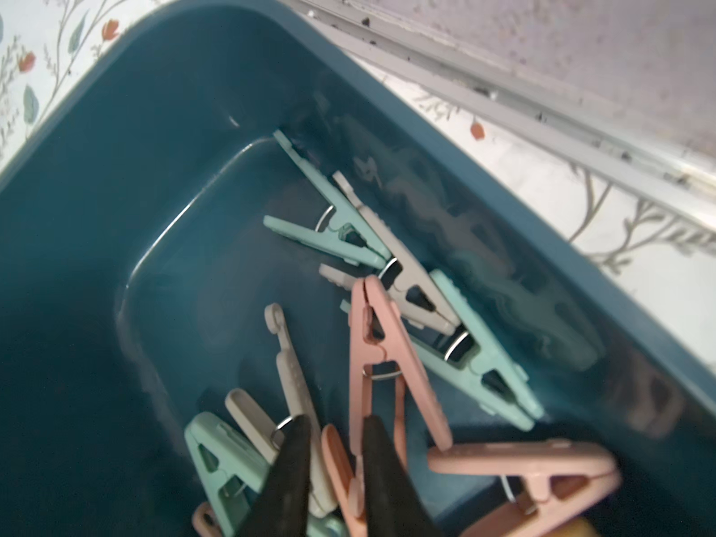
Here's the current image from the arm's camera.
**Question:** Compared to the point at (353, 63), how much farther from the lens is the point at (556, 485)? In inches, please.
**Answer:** Something like 1.1 inches.

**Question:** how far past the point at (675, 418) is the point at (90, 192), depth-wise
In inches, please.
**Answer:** About 1.9 inches further away.

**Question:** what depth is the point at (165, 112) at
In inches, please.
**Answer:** About 4.6 inches.

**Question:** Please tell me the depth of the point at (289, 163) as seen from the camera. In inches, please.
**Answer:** 5.8 inches or so.

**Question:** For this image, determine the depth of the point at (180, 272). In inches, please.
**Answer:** About 5.9 inches.

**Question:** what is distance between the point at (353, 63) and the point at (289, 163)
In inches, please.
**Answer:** Around 3.0 inches.

